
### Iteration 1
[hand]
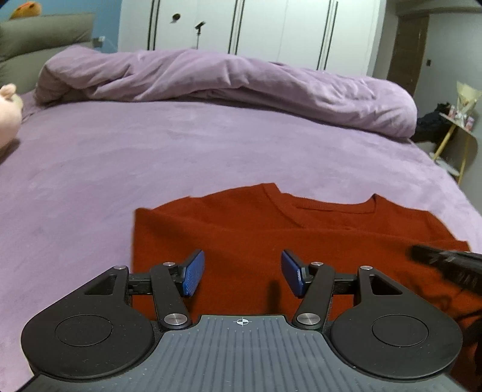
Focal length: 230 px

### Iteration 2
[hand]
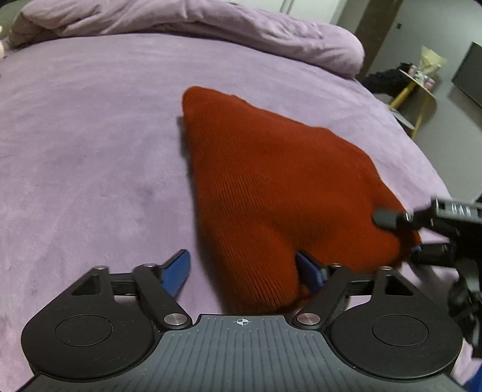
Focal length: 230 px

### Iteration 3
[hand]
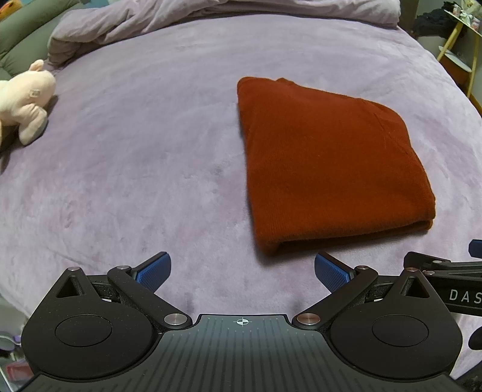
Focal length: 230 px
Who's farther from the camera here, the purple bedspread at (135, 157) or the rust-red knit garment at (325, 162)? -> The purple bedspread
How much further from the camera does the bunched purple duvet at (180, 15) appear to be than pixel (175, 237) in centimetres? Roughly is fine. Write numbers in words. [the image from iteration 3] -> Thirty-eight centimetres
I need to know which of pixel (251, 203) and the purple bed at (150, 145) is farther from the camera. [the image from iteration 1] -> The purple bed at (150, 145)
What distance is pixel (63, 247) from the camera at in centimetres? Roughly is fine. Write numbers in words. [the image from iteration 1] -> Eighteen centimetres
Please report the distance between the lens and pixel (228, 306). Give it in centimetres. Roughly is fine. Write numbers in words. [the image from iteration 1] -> Seventeen centimetres
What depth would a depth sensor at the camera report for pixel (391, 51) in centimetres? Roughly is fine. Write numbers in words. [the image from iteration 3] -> Forty-four centimetres
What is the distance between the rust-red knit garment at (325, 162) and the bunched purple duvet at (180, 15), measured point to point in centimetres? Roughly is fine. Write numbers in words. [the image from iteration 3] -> Eighty-four centimetres
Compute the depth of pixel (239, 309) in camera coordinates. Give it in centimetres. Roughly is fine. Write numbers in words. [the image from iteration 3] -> Twenty centimetres
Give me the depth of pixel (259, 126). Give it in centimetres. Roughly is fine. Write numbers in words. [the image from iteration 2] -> Nineteen centimetres
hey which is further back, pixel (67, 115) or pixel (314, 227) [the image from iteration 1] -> Pixel (67, 115)
